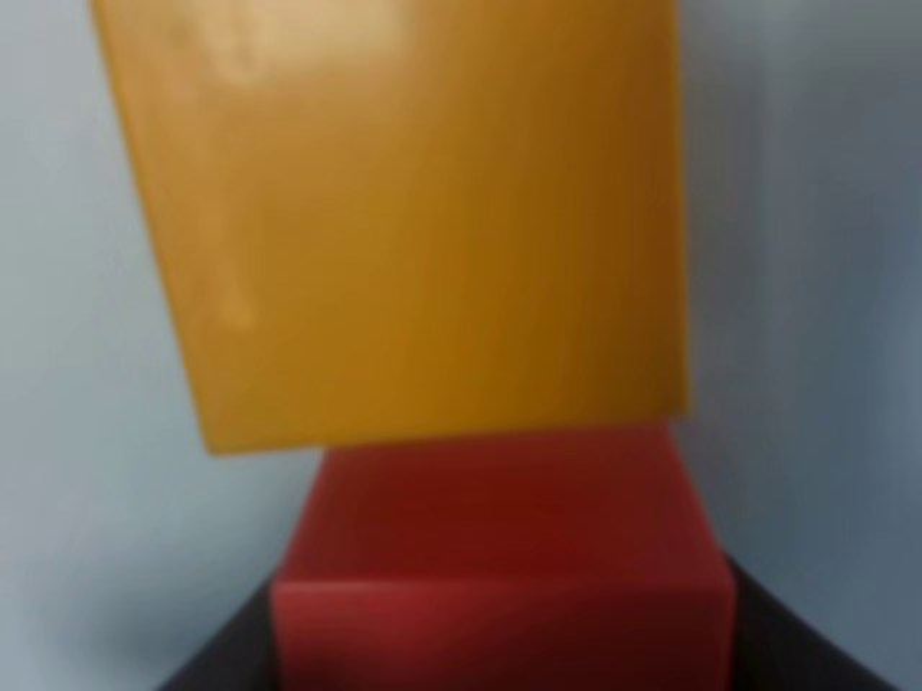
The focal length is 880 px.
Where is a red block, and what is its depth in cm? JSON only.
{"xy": [536, 562], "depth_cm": 9.8}
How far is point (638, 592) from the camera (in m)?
0.095
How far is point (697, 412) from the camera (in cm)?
13.5
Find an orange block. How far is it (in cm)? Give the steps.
Position in the image: (414, 200)
Endpoints: (151, 226), (680, 212)
Span in the image = √((680 − 151)² + (226 − 212)²) = 529 px
Actual span ≈ 5.1 cm
Distance = focal length × actual span / span in the image = 880 × 5.1 / 529 = 8.5 cm
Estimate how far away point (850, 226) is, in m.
0.125
